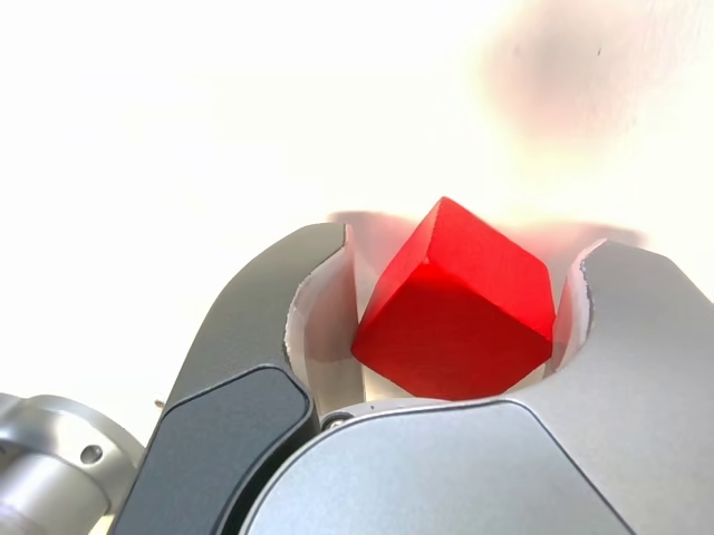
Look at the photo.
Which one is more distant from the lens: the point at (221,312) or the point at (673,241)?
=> the point at (673,241)
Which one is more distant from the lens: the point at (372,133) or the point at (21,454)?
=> the point at (21,454)
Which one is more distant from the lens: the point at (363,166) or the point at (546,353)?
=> the point at (363,166)
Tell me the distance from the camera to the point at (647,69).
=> 0.103 metres
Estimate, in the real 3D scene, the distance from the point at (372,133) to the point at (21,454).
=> 0.282 metres
